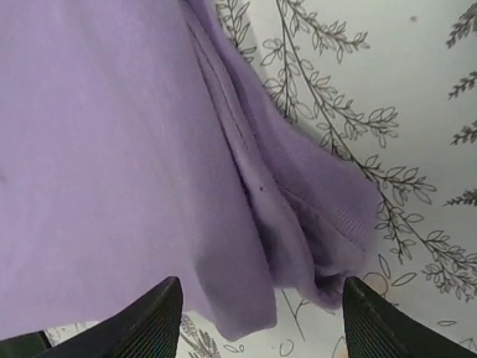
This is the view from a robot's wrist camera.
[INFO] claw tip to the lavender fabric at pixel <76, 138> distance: 9.7 cm
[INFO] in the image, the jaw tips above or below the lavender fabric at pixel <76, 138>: below
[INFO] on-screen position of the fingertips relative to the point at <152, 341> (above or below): above
